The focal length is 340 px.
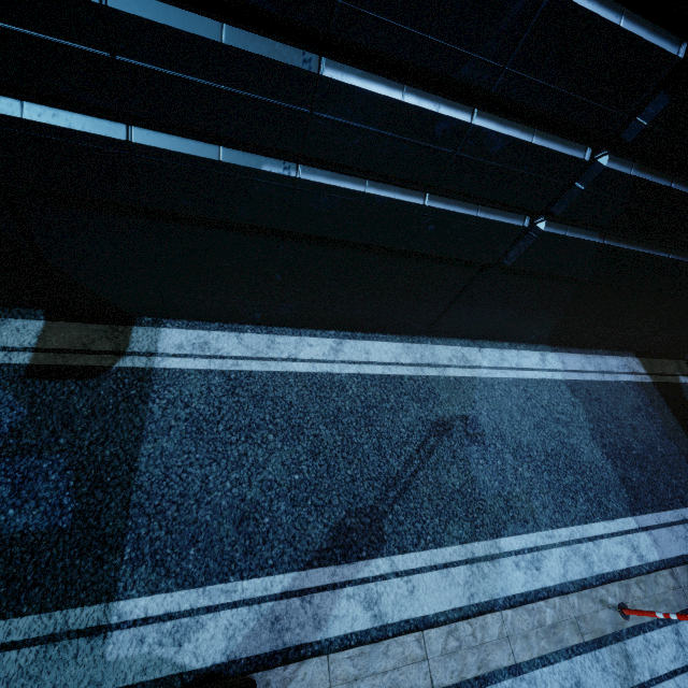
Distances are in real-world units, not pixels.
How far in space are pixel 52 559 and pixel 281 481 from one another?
2538 millimetres

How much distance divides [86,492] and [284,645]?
2.90 meters

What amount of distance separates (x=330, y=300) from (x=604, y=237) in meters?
4.13

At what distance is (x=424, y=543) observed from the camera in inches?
195

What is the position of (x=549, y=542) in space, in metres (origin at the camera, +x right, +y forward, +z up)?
(3.33, 5.56, -3.21)

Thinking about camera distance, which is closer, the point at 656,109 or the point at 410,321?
the point at 656,109

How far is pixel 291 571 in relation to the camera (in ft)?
14.0

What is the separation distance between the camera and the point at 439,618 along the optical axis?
453cm

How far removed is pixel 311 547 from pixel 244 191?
4.37 metres

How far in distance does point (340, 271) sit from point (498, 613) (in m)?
5.27

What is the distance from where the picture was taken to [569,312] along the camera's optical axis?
698cm

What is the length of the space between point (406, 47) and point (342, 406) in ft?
14.9

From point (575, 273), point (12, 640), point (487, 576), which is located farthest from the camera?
point (575, 273)

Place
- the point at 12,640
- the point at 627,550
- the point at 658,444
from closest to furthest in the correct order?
1. the point at 12,640
2. the point at 627,550
3. the point at 658,444

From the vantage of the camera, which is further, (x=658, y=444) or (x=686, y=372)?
(x=686, y=372)

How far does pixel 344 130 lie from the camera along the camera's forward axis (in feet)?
10.5

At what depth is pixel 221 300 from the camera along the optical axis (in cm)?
531

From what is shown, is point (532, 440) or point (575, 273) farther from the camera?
point (532, 440)

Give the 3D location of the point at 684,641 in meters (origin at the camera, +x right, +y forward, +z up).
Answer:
(5.32, 5.38, -4.65)

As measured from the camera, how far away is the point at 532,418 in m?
6.86

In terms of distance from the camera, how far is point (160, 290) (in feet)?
16.3

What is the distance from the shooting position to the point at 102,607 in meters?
3.60

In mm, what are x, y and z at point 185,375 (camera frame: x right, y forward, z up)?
(-2379, 5160, -476)
